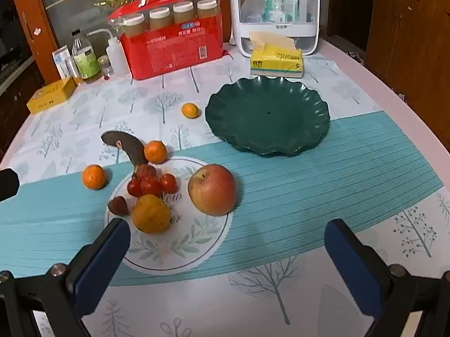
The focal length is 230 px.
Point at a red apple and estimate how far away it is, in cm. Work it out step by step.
Location: (212, 189)
Edges: (212, 164), (212, 216)
Size in pixels = 216 - 164 = 52 px
Actual size ≈ 6.9 cm
Depth = focal length * actual size / size in pixels = 230 * 6.9 / 52 = 30.5 cm
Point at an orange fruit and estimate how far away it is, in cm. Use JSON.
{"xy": [152, 214], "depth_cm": 27.5}
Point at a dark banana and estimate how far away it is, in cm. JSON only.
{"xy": [126, 145], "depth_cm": 39.6}
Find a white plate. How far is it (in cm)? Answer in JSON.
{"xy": [185, 252], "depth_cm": 28.2}
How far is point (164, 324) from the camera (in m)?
0.21
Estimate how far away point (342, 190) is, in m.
0.32
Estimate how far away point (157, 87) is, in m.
0.58
